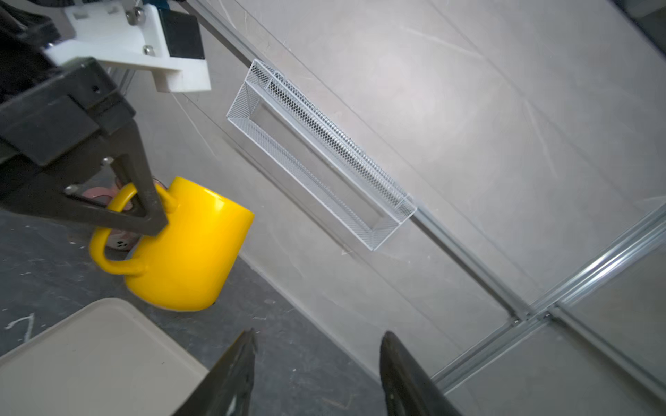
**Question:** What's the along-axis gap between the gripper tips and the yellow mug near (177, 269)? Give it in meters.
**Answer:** 0.084 m

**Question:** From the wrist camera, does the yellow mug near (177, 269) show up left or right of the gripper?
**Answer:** left

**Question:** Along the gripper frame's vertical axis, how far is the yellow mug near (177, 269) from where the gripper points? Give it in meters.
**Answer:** 0.036 m down

